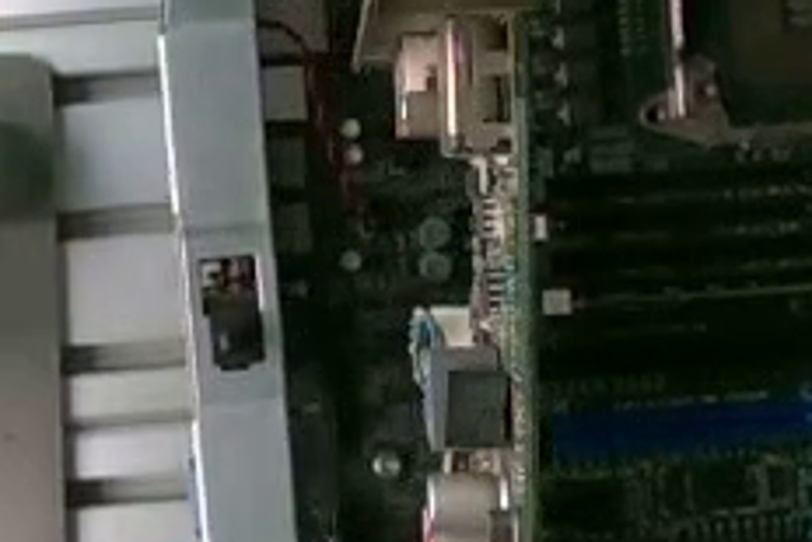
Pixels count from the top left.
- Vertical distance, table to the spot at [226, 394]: 16.6 cm
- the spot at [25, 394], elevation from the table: 0.0 cm
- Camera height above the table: 40.4 cm
